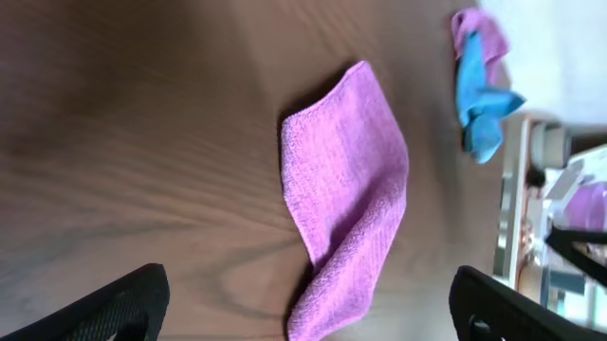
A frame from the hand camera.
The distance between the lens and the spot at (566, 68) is 0.878 m.
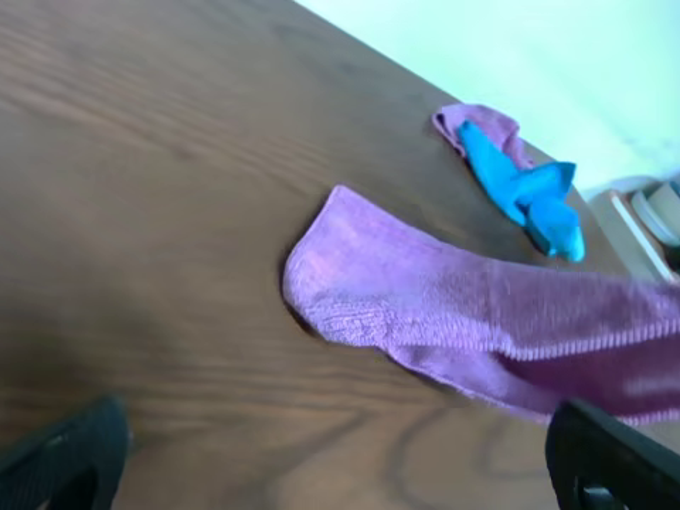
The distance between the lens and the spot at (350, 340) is 0.310 m.
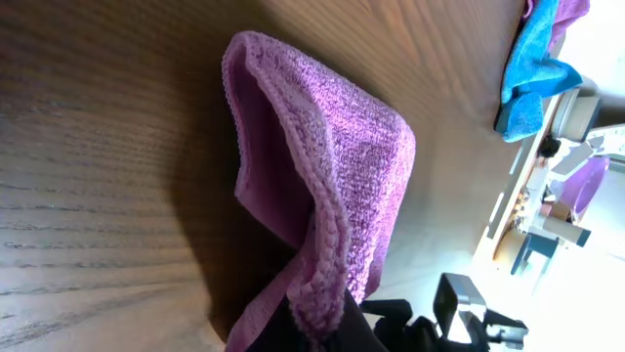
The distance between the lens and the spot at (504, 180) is 0.841 m.
